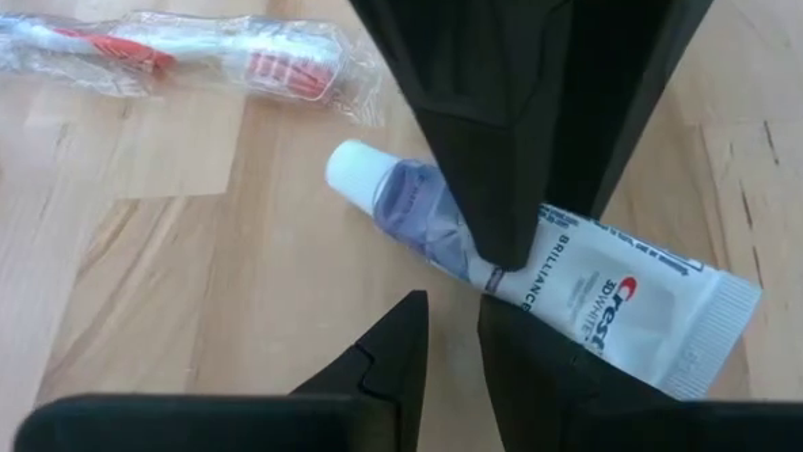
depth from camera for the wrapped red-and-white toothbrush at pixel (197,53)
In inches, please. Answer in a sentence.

It's roughly 6.5 in from the lens.

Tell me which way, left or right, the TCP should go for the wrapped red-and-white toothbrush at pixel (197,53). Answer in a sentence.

Pretty sure it's left.

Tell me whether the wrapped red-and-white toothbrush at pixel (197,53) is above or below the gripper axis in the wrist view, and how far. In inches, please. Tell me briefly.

Estimate: 2.4 in up.

